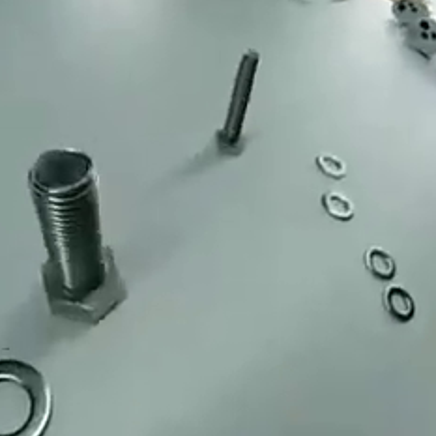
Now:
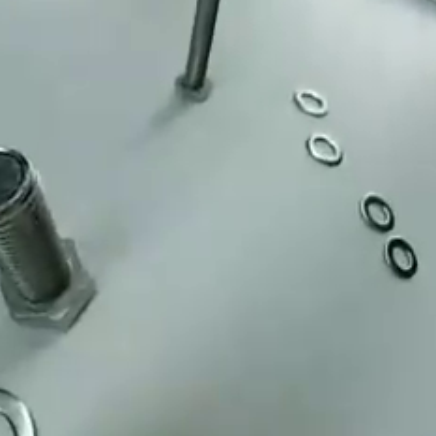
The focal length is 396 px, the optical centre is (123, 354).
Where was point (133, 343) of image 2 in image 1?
[151, 343]
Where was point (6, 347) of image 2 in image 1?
[37, 328]
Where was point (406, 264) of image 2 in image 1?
[404, 310]
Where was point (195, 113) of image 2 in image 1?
[228, 163]
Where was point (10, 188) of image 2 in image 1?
[77, 176]
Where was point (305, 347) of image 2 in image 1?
[304, 368]
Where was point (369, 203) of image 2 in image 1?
[373, 254]
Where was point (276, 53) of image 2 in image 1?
[306, 119]
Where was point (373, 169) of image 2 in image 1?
[381, 226]
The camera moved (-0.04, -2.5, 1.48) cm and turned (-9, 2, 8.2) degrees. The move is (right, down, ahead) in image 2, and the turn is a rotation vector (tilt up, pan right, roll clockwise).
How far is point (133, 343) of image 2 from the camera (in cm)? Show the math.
Match in image 1: (151, 343)
Lens distortion: small
With the camera's turn undone = (151, 343) rotated by (9, -2, -8.2) degrees = (131, 277)
Shift in y = 277 - 343 = -66 px
Pixels from centre = 277 - 354 = -77 px
Depth = (focal length × move down - pixels from centre × move ahead) / shift = (396 × (-2.5) - (-77) × 1.48) / (-66) = (-990 - (-113.96)) / (-66) = -876.04 / (-66) = 13.3 cm
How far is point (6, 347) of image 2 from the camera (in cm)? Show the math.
Match in image 1: (37, 328)
Lens distortion: small
With the camera's turn undone = (37, 328) rotated by (9, -2, -8.2) degrees = (13, 278)
Shift in y = 278 - 347 = -69 px
Pixels from centre = 278 - 354 = -76 px
Depth = (focal length × move down - pixels from centre × move ahead) / shift = (396 × (-2.5) - (-76) × 1.48) / (-69) = (-990 - (-112.48)) / (-69) = -877.52 / (-69) = 12.7 cm
